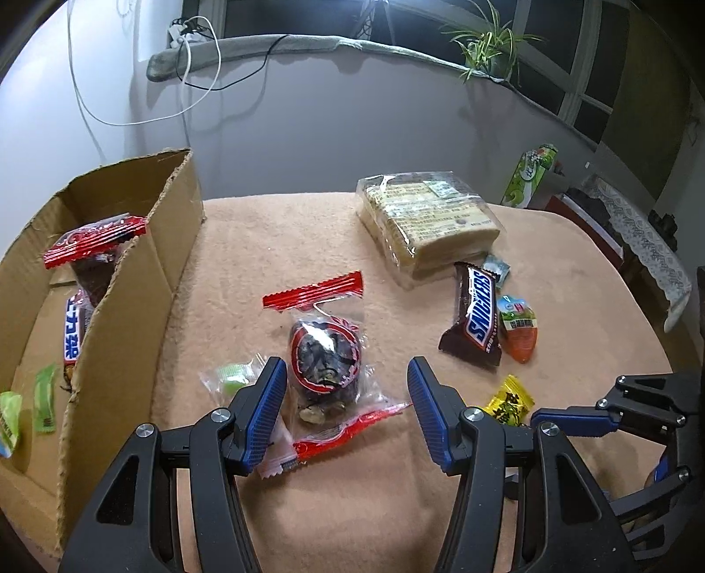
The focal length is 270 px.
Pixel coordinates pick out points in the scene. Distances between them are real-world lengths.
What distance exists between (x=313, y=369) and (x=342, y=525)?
2.91 inches

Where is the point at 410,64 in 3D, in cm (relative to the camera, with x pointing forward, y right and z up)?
(44.9, 14.6, 52.9)

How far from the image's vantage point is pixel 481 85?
1.618 ft

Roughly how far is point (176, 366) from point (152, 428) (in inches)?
2.67

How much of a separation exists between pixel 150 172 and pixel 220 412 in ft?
0.674

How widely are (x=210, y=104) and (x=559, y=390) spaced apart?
72.5cm

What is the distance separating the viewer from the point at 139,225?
0.095 meters

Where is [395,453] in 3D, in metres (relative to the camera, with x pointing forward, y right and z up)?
(0.112, 0.023, -0.076)

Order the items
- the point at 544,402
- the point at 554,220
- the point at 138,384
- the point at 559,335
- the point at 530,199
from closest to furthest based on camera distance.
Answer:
1. the point at 138,384
2. the point at 544,402
3. the point at 559,335
4. the point at 554,220
5. the point at 530,199

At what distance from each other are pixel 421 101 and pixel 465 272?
57.9cm

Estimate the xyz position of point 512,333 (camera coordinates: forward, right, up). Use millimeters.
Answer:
(152, 108, -26)

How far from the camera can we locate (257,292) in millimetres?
164

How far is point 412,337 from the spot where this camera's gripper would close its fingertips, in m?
0.049

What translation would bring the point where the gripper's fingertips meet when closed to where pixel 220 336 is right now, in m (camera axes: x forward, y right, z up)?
(0.010, -0.071, 0.010)

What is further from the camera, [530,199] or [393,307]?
[530,199]

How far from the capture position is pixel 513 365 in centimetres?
15.2

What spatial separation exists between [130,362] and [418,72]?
0.718 m

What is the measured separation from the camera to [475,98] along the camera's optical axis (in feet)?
1.728

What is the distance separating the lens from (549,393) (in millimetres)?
139

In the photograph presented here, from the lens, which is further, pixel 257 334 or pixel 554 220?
pixel 554 220

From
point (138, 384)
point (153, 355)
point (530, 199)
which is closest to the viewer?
point (138, 384)

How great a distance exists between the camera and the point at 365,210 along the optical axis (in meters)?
0.219

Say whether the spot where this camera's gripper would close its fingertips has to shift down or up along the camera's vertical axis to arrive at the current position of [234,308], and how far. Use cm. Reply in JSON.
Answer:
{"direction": "up", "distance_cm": 2.5}

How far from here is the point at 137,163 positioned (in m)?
0.156

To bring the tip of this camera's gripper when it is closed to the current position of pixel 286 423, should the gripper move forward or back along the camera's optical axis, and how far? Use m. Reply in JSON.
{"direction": "back", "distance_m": 0.018}

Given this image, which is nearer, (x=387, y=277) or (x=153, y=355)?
(x=153, y=355)

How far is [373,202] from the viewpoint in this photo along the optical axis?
19.8 centimetres
